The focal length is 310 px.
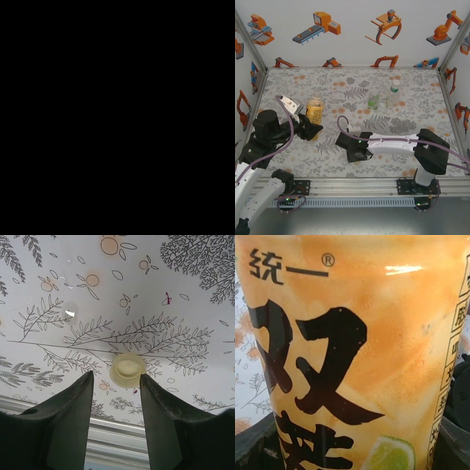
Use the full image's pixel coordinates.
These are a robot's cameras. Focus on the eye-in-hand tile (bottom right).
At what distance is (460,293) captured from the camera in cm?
7.1

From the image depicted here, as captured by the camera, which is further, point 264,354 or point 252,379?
point 252,379

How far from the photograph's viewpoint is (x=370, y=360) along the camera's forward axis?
0.070 meters

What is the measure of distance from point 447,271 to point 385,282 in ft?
0.046

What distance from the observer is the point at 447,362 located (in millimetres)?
81

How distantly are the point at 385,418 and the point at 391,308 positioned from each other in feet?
0.098

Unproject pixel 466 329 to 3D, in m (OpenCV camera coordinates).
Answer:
(0.196, -0.038, 0.525)

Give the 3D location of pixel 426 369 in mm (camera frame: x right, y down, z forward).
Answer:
(18, 4, 76)

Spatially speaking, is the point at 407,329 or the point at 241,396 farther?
the point at 241,396

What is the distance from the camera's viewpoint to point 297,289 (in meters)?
0.065

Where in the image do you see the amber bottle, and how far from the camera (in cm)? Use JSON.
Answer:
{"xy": [358, 361], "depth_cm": 7.0}

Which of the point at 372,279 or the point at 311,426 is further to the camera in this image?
the point at 311,426

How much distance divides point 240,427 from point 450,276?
0.373 meters

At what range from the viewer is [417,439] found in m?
0.087

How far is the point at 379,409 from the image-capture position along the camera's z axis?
3.03 inches

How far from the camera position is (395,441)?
0.083 meters

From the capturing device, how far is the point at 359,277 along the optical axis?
0.061 m
